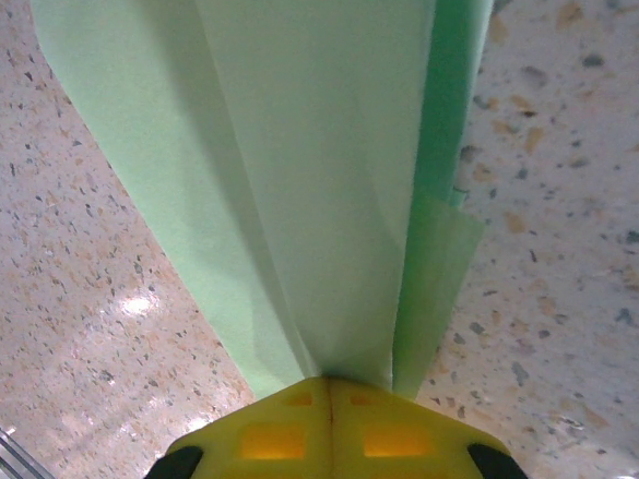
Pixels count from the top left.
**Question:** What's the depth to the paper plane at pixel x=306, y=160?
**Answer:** 7.4 cm.

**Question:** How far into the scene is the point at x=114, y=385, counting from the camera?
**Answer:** 15.0 cm.

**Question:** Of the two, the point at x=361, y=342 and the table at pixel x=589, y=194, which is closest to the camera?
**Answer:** The table at pixel x=589, y=194.

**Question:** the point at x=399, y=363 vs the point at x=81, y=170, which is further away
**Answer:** The point at x=81, y=170.

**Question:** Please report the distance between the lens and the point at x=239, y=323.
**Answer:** 10.1 cm.

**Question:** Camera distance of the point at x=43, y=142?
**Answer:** 11.6 cm.

